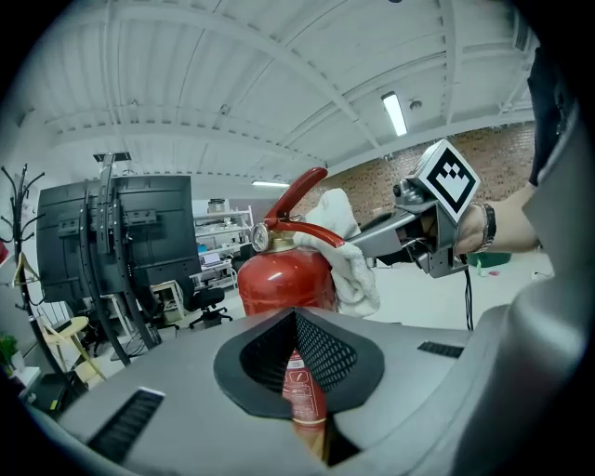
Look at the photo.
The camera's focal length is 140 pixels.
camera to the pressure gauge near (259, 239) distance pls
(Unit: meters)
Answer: 0.16 m.
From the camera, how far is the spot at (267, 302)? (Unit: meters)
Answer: 0.13 m.
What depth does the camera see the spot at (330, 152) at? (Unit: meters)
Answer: 3.06 m.
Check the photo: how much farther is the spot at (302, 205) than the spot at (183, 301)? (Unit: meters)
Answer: 2.88 m.
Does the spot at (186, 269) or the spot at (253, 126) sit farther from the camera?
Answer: The spot at (253, 126).
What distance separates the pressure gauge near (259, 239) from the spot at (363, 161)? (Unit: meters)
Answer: 3.69 m.
